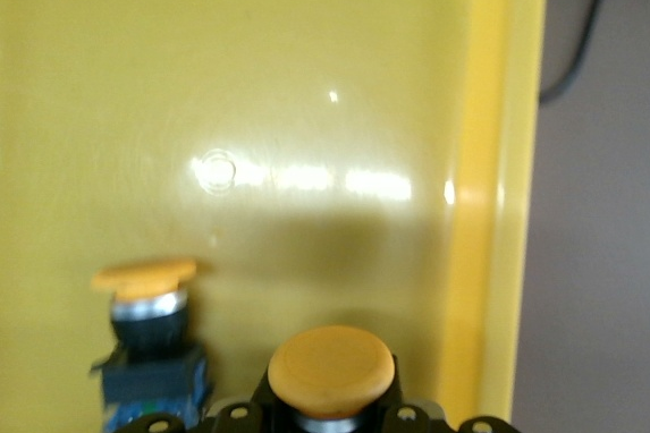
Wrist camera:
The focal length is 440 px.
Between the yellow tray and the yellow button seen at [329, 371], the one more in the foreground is the yellow button.
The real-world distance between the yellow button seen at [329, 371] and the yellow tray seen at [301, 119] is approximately 11.6 centimetres.
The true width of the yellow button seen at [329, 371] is 3.7 centimetres.
